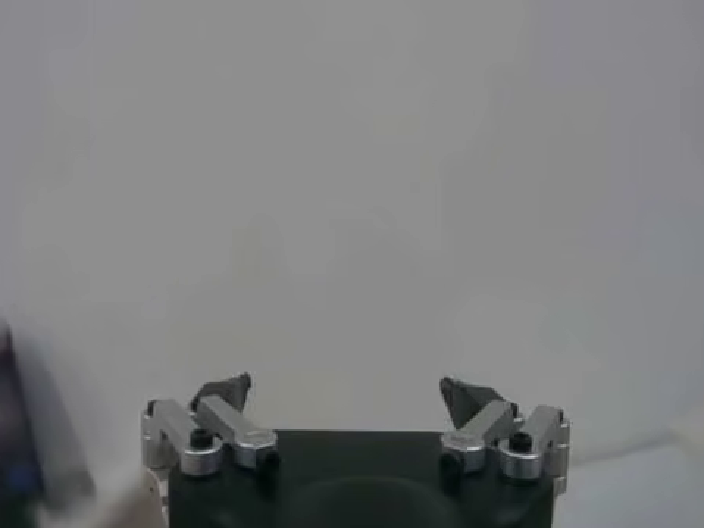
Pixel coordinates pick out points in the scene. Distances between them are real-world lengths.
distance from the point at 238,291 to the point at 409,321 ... 23.5 centimetres
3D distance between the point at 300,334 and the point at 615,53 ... 48.8 centimetres
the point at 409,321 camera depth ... 61.1 centimetres
